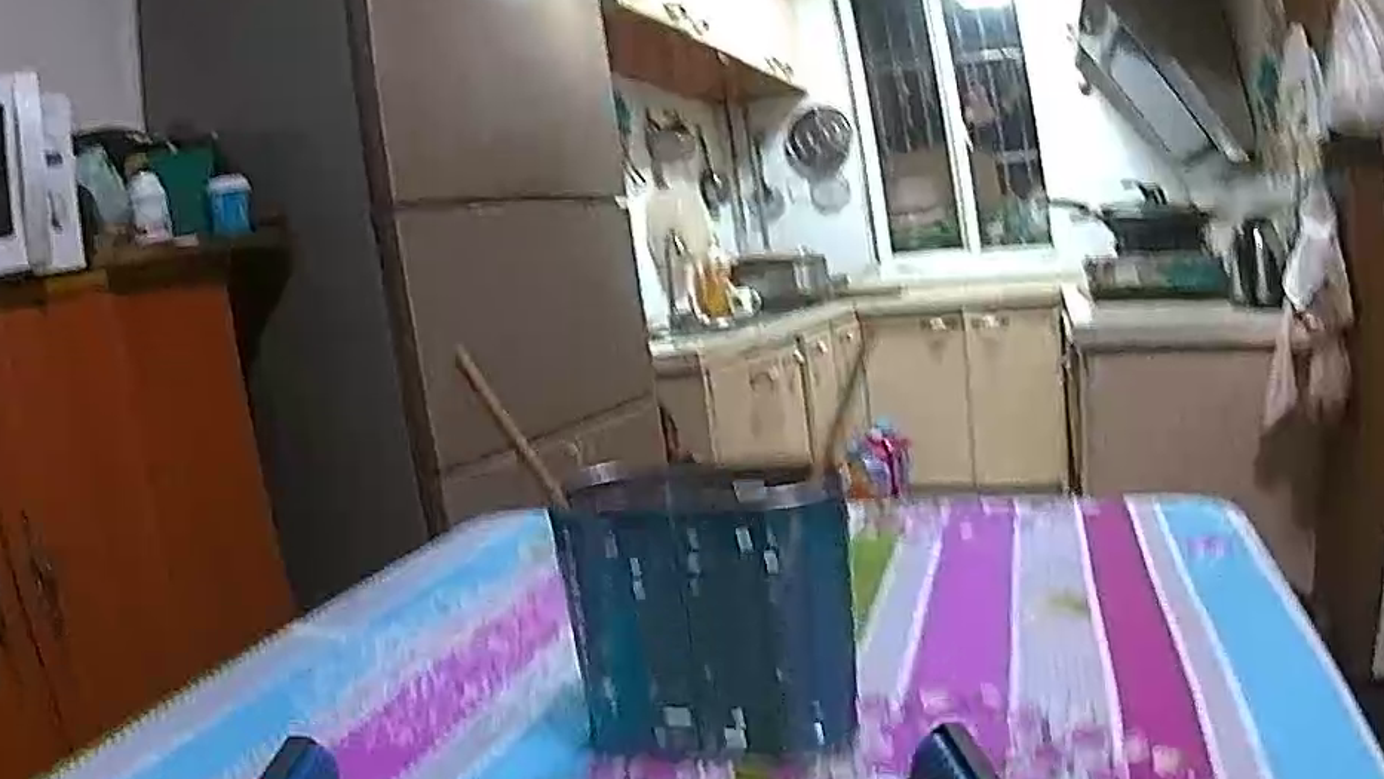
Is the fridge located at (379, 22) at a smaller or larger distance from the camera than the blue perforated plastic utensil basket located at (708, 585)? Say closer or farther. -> Farther.
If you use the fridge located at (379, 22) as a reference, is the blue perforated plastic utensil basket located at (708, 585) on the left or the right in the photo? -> Right.
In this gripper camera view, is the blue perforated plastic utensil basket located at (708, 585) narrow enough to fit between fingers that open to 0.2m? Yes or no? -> Yes.
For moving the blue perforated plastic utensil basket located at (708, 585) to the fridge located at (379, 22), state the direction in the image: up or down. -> Up.
